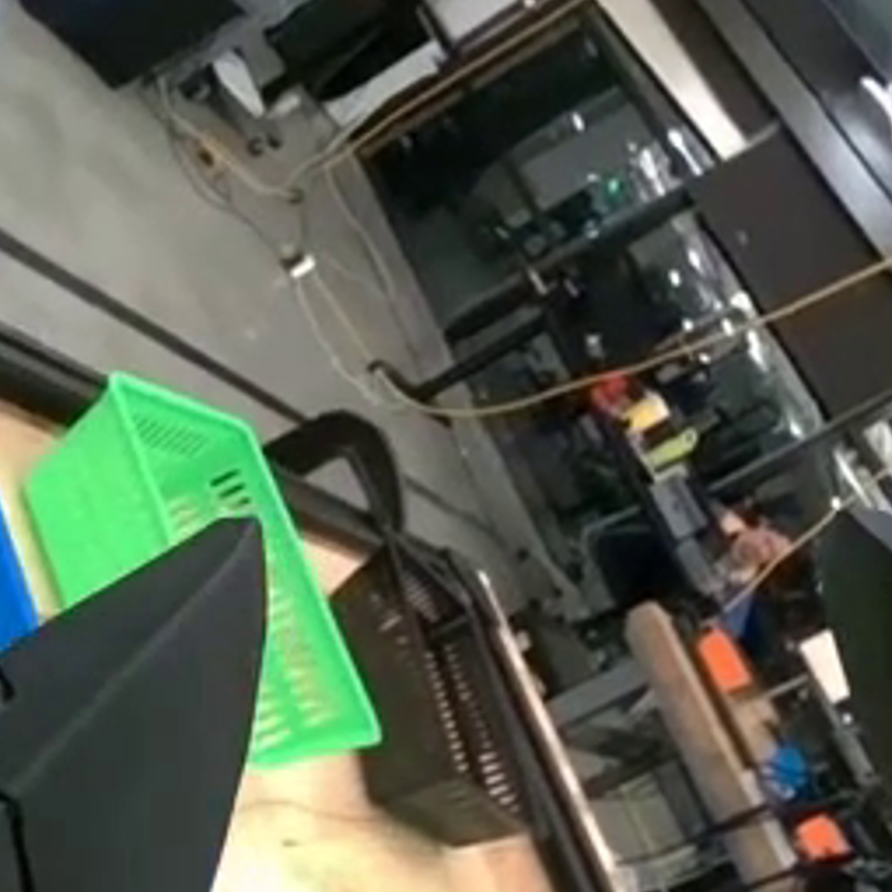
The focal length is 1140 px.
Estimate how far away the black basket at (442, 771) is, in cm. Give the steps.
Actual span ≈ 15.8 cm
Edges: (393, 552), (455, 843)
Apparent span = √((455 - 393)² + (843 - 552)²) = 298 px
Depth = focal length × actual span / apparent span = 1140 × 15.8 / 298 = 60.4 cm
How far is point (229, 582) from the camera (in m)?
0.091
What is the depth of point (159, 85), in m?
4.137
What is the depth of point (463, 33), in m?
4.812
